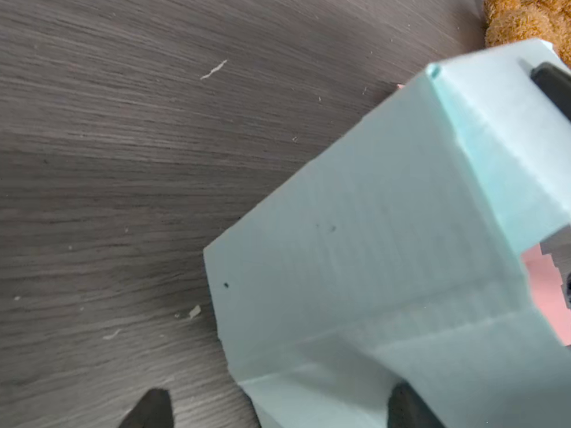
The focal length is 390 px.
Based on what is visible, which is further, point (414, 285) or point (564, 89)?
point (564, 89)

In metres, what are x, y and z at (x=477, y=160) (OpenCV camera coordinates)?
(0.037, -0.010, 0.076)

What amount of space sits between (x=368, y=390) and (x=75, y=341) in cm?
10.1

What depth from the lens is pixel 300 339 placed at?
0.12m

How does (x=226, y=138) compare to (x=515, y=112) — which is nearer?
(x=515, y=112)

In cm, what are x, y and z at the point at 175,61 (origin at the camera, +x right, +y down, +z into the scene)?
(-5.4, -7.1, 18.7)

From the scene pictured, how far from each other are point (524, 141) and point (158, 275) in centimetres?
13.7

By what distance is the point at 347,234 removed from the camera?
0.10 metres

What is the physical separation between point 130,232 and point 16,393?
2.42 inches

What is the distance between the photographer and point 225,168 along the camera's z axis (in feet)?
0.64

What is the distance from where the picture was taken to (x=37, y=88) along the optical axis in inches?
5.64

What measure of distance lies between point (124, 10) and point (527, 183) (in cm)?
17.6

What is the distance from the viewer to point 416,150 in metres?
0.08

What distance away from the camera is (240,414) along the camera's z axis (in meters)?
0.18

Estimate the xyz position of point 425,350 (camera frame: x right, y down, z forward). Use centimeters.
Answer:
(3.2, 2.9, 9.2)

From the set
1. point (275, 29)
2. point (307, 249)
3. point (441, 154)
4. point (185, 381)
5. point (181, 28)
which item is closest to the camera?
point (441, 154)

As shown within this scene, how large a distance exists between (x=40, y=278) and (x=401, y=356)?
0.12 metres

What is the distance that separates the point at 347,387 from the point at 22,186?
12.6 cm

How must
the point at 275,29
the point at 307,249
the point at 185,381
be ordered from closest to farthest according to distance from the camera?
the point at 307,249 < the point at 185,381 < the point at 275,29

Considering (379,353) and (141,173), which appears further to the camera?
(141,173)

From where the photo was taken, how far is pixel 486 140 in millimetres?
76

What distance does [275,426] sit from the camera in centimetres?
18.0

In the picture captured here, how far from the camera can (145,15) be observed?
18.0 cm
